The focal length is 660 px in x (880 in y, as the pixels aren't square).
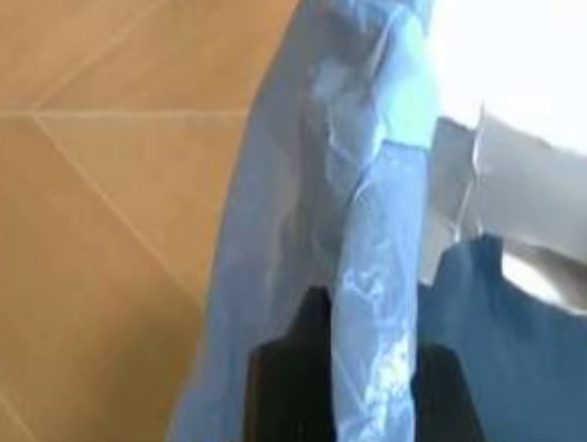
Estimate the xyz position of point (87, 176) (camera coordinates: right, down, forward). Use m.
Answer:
(-0.175, -0.027, 0.554)

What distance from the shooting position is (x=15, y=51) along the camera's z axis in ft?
2.005

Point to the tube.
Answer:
[386,303]

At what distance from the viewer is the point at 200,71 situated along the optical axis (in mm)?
620

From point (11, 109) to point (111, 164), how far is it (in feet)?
0.335

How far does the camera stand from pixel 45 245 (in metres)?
0.521

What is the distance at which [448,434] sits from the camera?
10.4 cm

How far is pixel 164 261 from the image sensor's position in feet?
1.716

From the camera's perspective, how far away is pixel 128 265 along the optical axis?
51.9 cm

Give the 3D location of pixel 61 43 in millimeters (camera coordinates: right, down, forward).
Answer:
(-217, -123, 620)

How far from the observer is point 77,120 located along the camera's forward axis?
58.1cm

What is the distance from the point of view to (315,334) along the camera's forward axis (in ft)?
0.376
